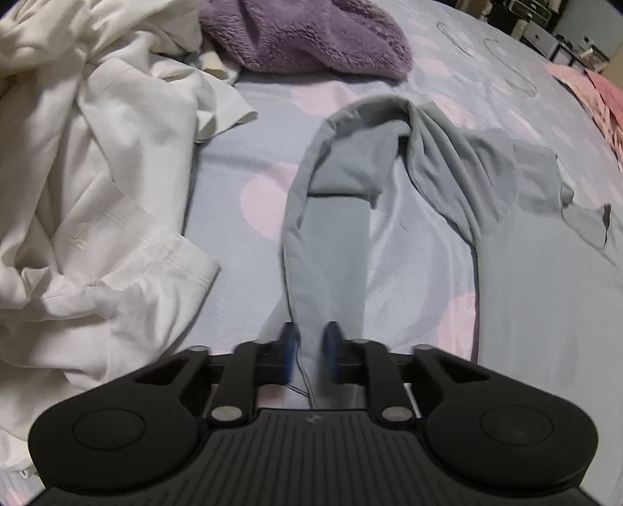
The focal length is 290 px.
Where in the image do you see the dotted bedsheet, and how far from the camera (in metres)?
(233, 163), 0.225 metres

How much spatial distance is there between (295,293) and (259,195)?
8.5 cm

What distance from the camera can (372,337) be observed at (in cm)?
18.1

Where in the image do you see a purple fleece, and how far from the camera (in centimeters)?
(303, 35), 22.9 centimeters

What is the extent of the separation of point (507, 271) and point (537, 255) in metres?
0.057

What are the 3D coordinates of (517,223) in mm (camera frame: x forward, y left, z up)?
(240, -206, 39)

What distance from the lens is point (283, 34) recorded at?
8.93 inches

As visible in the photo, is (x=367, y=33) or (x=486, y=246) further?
(x=367, y=33)

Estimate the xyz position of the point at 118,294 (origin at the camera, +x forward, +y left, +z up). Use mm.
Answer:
(127, 102, -17)

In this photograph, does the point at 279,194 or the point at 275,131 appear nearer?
the point at 279,194

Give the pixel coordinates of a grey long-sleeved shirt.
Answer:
(545, 311)

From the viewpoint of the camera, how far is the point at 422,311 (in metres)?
0.193

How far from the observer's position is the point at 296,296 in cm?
17.4

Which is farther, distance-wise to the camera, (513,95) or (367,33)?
(513,95)

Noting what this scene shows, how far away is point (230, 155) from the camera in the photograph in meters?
0.228

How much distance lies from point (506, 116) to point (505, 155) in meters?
0.195

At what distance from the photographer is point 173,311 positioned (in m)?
0.155

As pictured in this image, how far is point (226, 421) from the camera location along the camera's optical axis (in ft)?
0.189

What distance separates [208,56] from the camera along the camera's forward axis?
248 millimetres

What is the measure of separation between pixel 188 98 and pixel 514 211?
31.9 centimetres
